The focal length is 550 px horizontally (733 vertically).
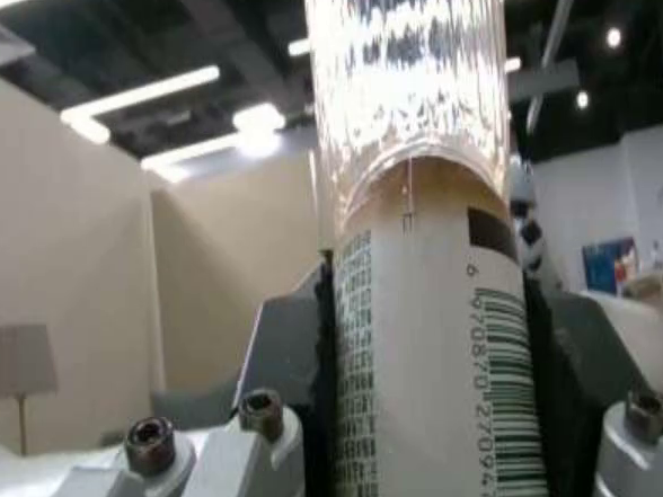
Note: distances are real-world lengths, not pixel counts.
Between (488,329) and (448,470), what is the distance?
22 mm

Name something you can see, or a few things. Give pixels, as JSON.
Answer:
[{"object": "clear bottle", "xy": [423, 324]}]

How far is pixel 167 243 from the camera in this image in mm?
3847

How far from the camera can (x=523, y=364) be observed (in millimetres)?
103

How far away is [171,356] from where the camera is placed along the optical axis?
3.703 m

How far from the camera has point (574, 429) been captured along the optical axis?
9.0cm

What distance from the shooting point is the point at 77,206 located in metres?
3.273

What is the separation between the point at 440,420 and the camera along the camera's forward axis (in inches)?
3.71

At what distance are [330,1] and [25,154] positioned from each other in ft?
10.811

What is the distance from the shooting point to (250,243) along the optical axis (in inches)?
145.86

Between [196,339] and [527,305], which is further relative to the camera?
[196,339]

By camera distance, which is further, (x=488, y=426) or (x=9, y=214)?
(x=9, y=214)

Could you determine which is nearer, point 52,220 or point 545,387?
point 545,387

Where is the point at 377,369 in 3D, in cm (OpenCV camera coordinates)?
(0.9, 1.7, 10.2)

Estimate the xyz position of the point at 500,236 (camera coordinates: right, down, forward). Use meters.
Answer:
(0.035, -0.002, 0.112)

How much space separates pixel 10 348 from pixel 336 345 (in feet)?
9.447

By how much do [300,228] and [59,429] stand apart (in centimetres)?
163.7

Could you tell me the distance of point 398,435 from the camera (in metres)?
0.095
